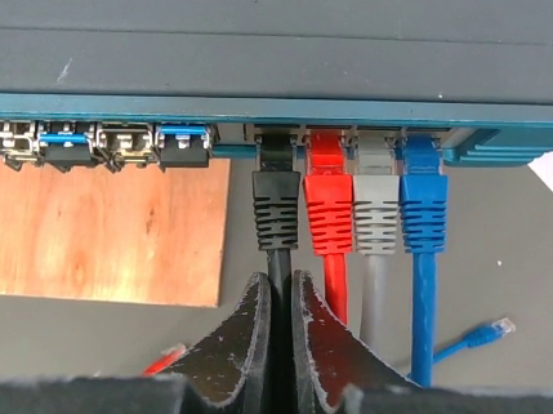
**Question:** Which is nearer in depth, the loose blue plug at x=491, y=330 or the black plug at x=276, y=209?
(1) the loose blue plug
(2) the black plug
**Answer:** (2) the black plug

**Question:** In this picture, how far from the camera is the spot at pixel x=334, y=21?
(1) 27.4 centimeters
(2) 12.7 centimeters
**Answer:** (2) 12.7 centimeters

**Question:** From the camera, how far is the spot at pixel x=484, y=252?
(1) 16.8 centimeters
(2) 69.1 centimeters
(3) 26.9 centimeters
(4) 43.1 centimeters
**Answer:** (4) 43.1 centimeters

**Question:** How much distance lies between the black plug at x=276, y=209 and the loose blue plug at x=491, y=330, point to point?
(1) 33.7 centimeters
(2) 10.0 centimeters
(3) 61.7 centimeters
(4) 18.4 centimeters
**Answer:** (1) 33.7 centimeters

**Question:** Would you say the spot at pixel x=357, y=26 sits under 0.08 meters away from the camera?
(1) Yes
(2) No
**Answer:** (2) No

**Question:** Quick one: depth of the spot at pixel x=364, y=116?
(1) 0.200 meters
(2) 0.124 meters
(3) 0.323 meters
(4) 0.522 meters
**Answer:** (2) 0.124 meters

